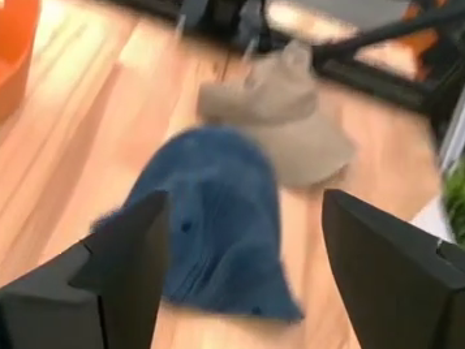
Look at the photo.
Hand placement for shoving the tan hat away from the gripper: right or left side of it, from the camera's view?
Left.

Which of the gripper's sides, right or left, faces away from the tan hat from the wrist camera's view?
Left.

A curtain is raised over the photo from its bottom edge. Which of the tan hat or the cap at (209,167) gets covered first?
The cap.

